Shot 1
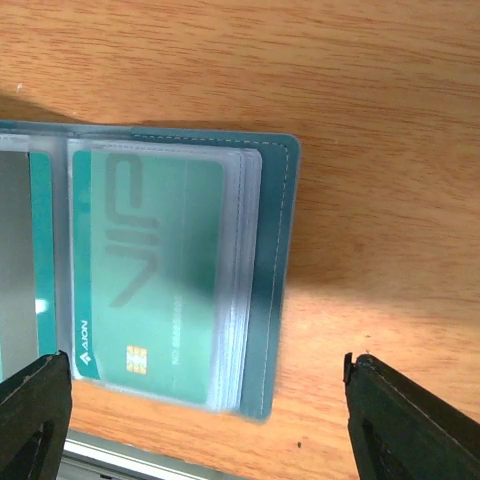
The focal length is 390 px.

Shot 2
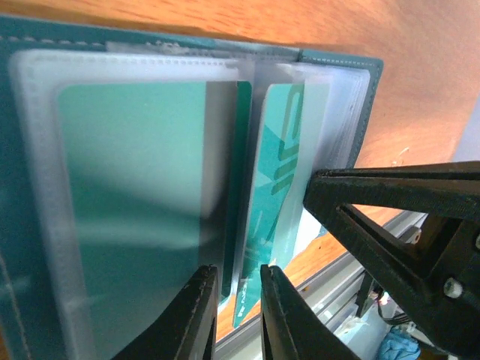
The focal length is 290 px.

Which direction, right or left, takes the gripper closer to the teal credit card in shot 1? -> left
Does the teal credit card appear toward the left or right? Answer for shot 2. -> left
